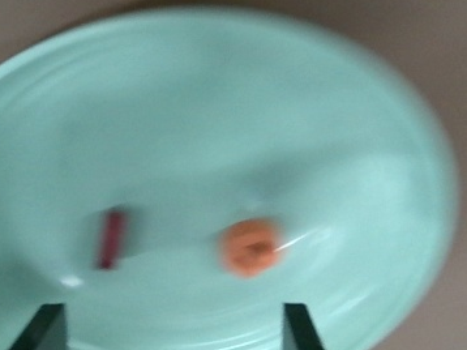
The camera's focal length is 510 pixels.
Quick one: gripper-relative move to the green plate at [200, 120], all three components in millimeters?
Right 8 millimetres, up 65 millimetres, forward 19 millimetres.
